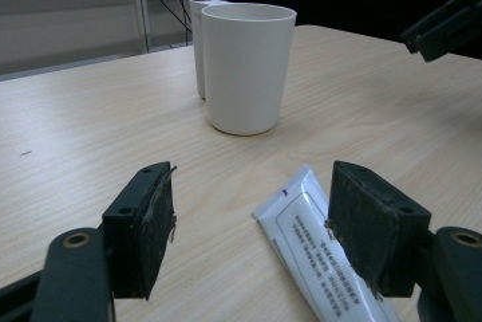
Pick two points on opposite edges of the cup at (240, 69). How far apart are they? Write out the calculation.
Actual size ≈ 6.4 cm
Edge pixels: (205, 69), (285, 69)
Apparent size = 285 - 205 = 80 px
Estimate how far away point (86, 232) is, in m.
0.068
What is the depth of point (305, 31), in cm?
61.9
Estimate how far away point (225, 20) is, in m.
0.198
